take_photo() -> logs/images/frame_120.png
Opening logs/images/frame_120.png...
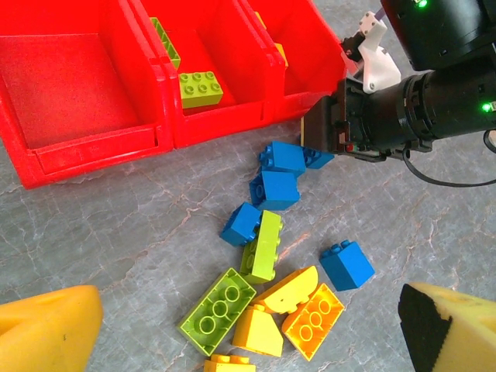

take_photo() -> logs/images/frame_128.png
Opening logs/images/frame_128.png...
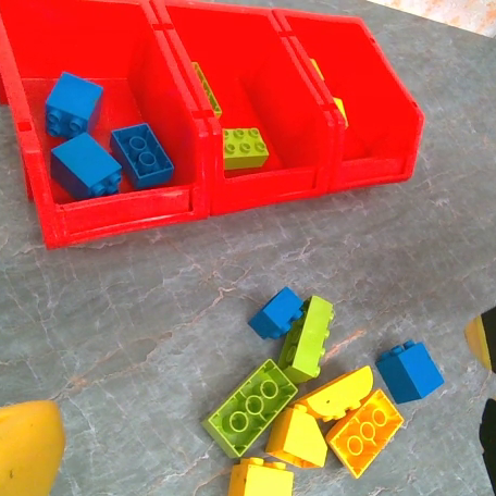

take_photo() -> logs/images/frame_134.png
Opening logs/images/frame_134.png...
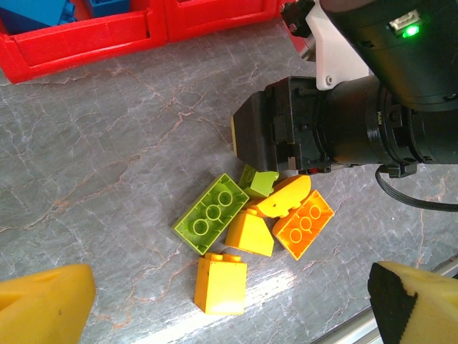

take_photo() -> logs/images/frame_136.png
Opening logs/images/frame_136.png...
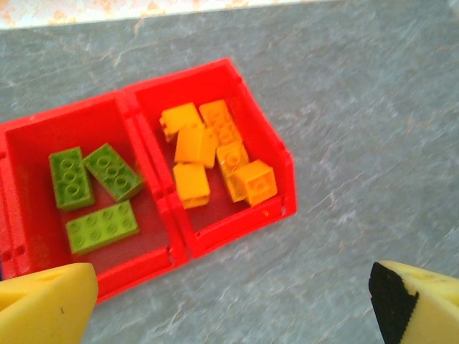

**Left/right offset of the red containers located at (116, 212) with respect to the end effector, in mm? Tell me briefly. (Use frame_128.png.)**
105 mm left, approximately.

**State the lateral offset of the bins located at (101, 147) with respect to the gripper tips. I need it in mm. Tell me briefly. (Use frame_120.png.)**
117 mm left, more or less.

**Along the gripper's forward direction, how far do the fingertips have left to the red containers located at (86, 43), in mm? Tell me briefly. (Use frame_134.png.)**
Roughly 151 mm.

